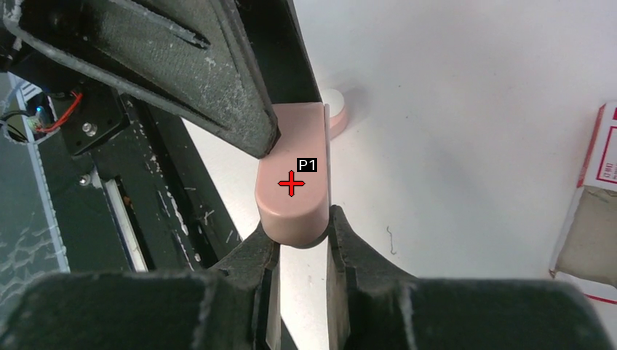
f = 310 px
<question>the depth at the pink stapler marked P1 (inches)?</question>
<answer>3.6</answer>
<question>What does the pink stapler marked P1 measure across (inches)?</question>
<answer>0.9</answer>
